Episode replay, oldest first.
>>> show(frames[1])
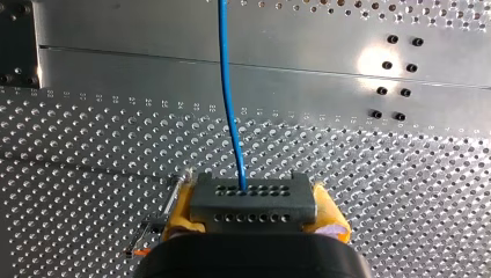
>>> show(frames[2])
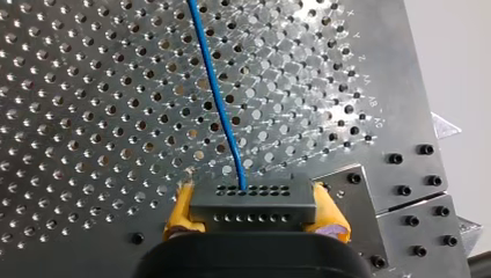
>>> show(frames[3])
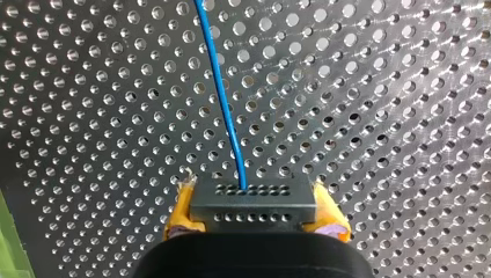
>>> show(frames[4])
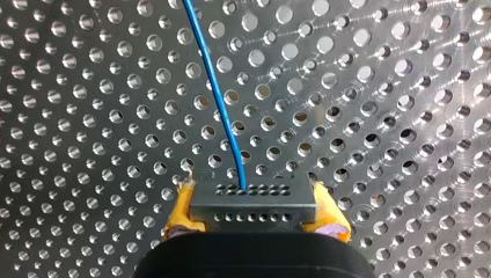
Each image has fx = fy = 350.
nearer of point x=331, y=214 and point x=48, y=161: Point x=331, y=214
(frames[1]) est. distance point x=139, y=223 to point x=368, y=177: 12.6 in
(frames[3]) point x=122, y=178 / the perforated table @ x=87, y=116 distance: 2.5 in
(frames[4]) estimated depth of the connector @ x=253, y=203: 4.3 in
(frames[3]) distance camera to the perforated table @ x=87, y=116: 12.1 in
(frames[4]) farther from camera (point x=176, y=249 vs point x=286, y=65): Point x=286, y=65
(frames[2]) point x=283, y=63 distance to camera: 12.1 in
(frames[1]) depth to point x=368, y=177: 18.5 in
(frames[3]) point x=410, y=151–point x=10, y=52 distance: 13.4 in
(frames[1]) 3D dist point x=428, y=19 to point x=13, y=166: 21.6 in
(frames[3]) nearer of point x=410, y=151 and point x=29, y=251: Point x=410, y=151
